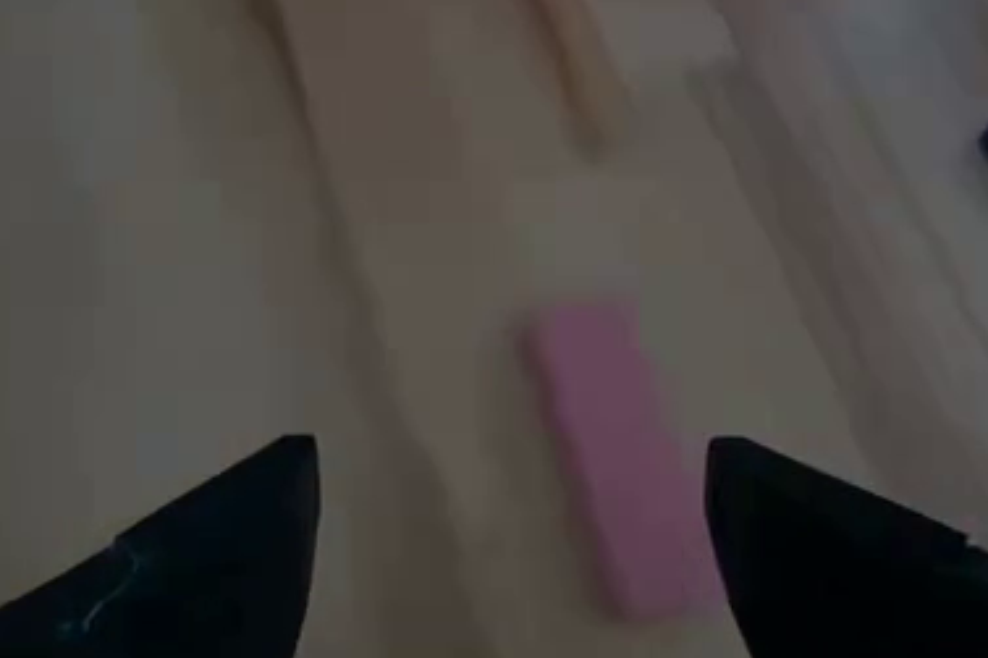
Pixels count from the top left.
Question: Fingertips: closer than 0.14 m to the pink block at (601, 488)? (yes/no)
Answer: Yes

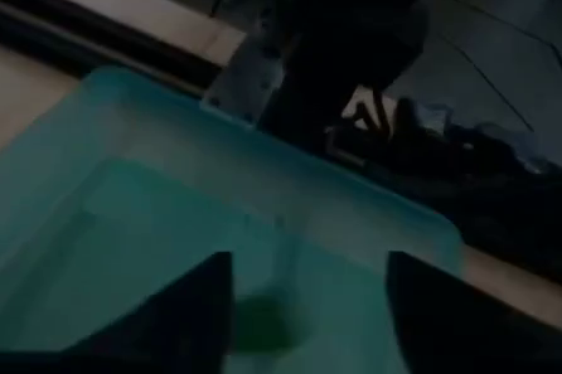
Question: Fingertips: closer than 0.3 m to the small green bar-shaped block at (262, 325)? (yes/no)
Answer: Yes

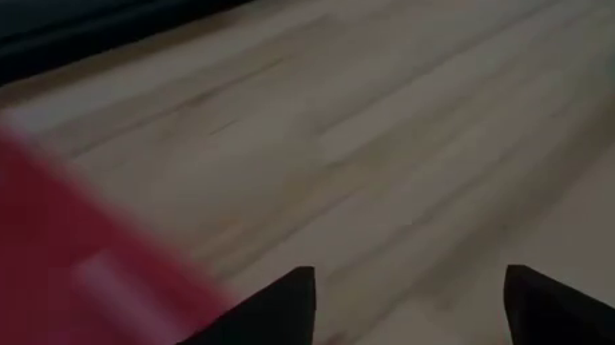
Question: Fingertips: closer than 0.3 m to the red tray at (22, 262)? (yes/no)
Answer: Yes

